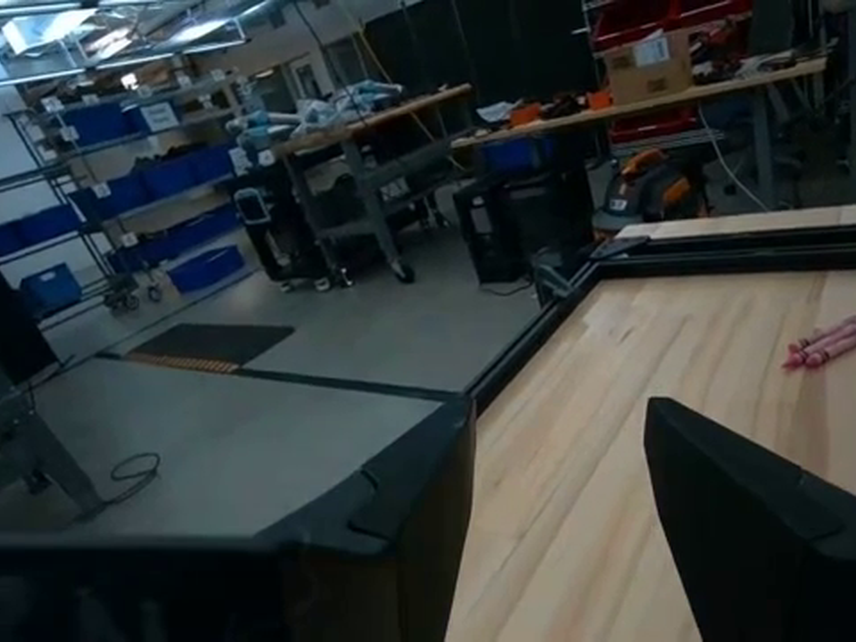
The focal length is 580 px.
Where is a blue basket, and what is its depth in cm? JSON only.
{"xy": [214, 264], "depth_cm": 465.1}
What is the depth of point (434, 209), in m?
4.55
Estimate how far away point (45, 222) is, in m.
4.01
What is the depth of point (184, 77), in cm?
500.7
